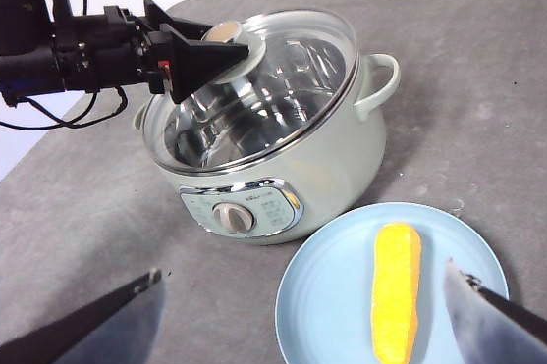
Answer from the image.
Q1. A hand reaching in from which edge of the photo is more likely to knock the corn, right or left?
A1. right

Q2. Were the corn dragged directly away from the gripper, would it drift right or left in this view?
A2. right

